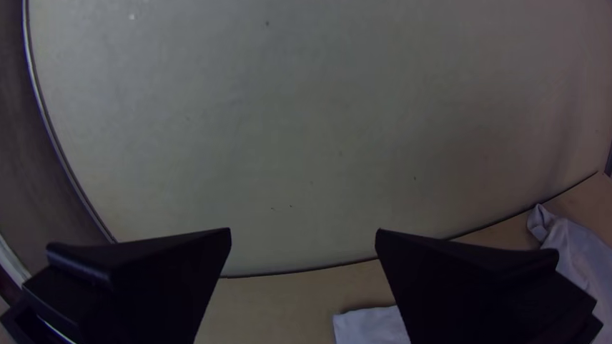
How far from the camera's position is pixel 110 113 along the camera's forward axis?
0.974 ft

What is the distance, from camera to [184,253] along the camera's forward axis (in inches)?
2.58

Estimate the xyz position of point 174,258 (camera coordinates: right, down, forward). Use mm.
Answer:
(-37, 25, 60)

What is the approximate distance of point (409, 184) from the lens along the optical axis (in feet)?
1.192

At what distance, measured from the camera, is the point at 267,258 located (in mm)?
437

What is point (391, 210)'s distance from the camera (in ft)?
1.268

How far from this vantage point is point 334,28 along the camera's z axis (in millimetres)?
261

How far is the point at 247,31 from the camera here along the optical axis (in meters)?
0.260

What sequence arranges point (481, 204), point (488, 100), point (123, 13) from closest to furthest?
point (123, 13) < point (488, 100) < point (481, 204)

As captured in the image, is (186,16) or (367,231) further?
(367,231)

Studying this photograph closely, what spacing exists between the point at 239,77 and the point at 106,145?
0.890 feet

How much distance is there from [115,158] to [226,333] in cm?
36.1

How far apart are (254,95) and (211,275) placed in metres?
0.259

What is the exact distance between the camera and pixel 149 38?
0.823 ft

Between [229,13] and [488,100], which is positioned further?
[488,100]

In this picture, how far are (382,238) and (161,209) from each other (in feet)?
1.341

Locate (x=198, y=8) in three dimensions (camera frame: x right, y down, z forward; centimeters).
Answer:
(-13.5, -20.7, 24.0)

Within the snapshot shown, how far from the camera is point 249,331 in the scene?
0.342m

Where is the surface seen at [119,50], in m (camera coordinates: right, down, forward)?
(-0.274, -0.180, 0.251)

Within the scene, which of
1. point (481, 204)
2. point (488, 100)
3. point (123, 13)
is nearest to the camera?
point (123, 13)

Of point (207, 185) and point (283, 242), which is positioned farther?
point (283, 242)

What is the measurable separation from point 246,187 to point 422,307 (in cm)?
32.5

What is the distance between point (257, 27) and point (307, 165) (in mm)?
198
